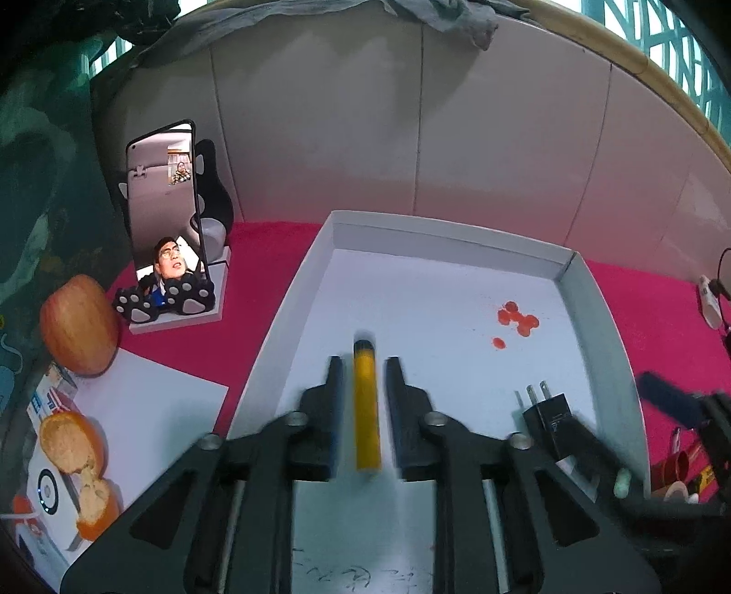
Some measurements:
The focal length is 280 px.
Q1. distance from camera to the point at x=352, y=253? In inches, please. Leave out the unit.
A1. 10.5

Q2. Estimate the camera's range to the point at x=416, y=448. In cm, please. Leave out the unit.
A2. 7.1

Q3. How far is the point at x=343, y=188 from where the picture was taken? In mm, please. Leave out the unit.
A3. 270

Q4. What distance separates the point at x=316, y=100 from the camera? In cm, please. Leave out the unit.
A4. 20.5

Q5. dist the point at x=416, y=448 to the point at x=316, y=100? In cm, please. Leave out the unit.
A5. 26.4

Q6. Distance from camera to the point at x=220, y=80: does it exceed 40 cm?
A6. No.

